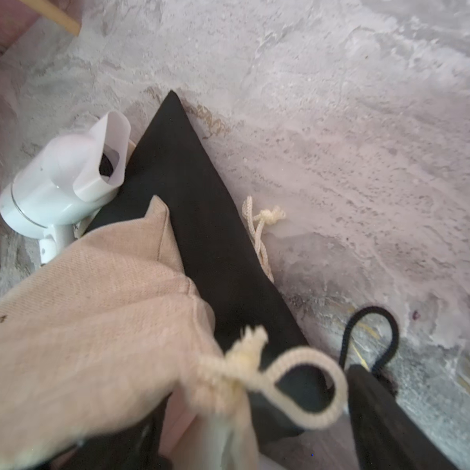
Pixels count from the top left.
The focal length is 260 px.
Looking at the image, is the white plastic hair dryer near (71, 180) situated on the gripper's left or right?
Looks like left.

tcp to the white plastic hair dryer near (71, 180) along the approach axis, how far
About 14.7 centimetres.

